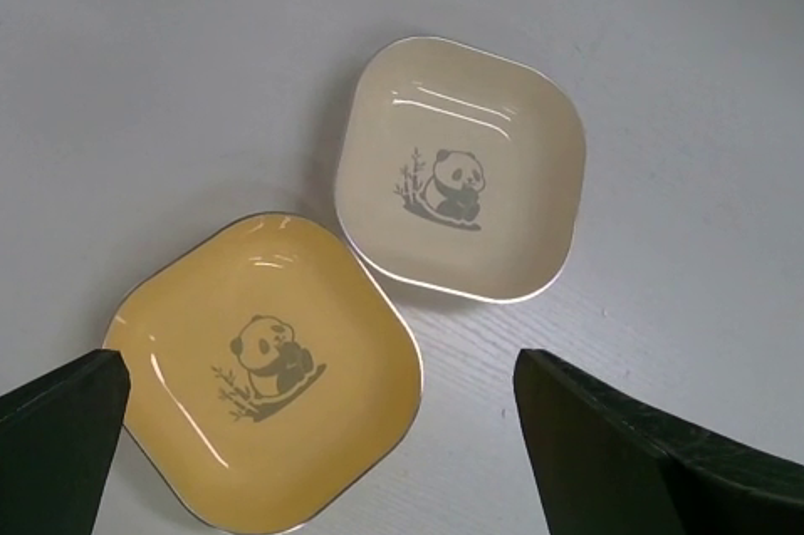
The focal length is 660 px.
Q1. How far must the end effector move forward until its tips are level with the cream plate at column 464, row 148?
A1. 0.235 meters.

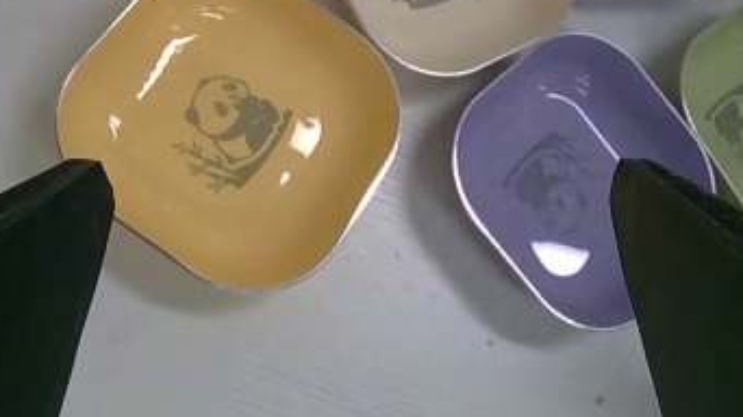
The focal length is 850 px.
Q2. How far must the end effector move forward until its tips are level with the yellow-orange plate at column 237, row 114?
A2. 0.168 meters.

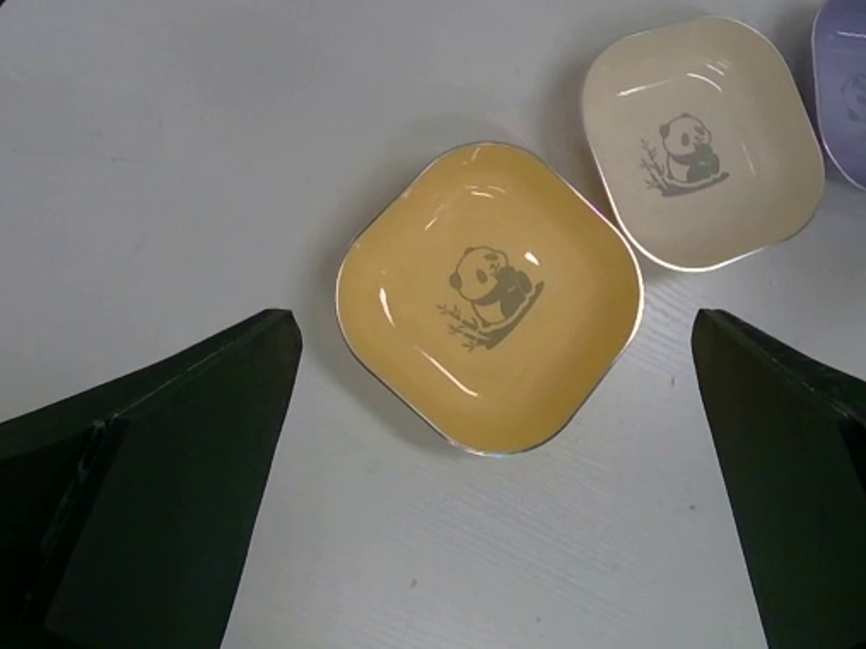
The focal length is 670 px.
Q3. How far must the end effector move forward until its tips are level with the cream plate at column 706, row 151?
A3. 0.227 meters.

